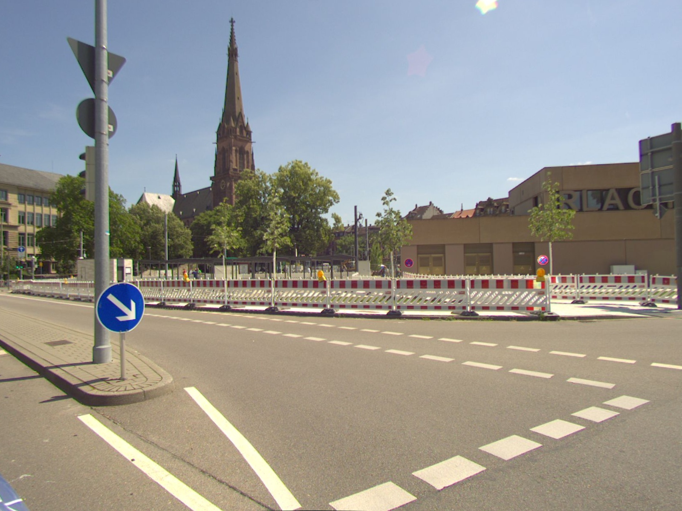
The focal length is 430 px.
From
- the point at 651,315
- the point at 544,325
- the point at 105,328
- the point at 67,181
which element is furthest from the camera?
the point at 67,181

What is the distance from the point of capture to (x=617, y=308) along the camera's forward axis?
1457 centimetres

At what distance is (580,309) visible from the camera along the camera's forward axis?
1430 cm

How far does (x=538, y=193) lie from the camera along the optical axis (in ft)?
95.9

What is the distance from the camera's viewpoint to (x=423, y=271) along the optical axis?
95.3ft

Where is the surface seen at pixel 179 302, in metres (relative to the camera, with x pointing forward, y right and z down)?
(17.34, -6.72, 1.88)

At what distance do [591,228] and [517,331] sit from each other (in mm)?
21504

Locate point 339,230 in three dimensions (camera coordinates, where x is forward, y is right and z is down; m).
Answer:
(76.82, -0.45, -4.41)

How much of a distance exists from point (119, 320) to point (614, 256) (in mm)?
27846

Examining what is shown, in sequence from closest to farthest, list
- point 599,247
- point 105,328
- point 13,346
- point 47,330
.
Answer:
point 13,346 → point 47,330 → point 105,328 → point 599,247

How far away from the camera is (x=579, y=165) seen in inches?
1089

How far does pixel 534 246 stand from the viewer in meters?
27.9

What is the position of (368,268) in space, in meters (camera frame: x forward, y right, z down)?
(37.69, 2.39, 1.09)

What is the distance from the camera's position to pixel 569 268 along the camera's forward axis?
27581 millimetres

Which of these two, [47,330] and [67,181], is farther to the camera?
[67,181]

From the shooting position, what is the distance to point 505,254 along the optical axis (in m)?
28.1

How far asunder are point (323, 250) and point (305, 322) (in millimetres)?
66300

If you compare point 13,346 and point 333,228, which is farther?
point 333,228

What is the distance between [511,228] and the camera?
28.1m

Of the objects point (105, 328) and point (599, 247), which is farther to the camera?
point (599, 247)

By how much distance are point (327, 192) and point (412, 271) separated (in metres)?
47.0

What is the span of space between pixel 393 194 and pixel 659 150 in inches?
425

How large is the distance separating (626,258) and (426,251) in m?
11.9
